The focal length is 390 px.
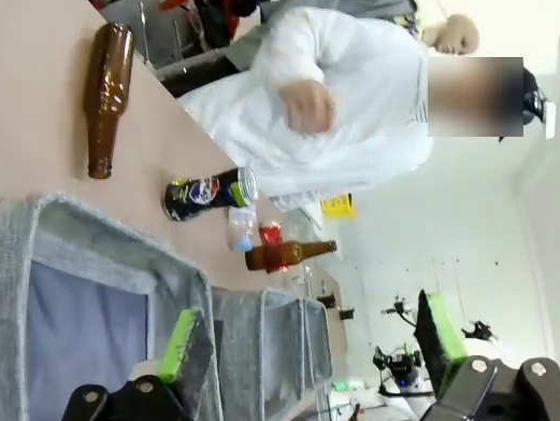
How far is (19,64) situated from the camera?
29.9cm

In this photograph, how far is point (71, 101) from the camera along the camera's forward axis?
37.4 cm

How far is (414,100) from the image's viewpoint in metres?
0.864

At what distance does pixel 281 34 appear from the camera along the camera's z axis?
76.3 centimetres

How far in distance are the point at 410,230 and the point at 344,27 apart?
2883 millimetres

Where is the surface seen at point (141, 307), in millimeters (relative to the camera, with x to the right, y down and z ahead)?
(-166, 115, 436)

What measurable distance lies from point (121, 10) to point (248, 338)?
2.071 meters

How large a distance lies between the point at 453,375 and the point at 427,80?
35.10 inches

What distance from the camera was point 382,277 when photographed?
132.90 inches

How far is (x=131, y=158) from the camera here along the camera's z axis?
18.88 inches

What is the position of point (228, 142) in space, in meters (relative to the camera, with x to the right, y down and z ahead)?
(-0.113, -0.147, 0.834)

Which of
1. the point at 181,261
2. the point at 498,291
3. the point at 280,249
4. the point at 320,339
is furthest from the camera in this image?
the point at 498,291

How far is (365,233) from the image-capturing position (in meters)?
3.528

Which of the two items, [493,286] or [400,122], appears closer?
[400,122]

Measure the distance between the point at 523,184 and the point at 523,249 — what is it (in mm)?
632

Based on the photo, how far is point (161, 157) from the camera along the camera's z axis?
55.5 centimetres

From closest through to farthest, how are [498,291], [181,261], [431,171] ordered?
[181,261], [498,291], [431,171]

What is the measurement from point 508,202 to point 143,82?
359.8cm

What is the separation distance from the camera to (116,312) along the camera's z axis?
1.286ft

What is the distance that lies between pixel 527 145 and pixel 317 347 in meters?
3.059

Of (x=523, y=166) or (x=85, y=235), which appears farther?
(x=523, y=166)

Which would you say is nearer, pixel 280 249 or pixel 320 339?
pixel 280 249

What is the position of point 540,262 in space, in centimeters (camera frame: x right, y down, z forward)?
(240.2, 48.8, 303.2)
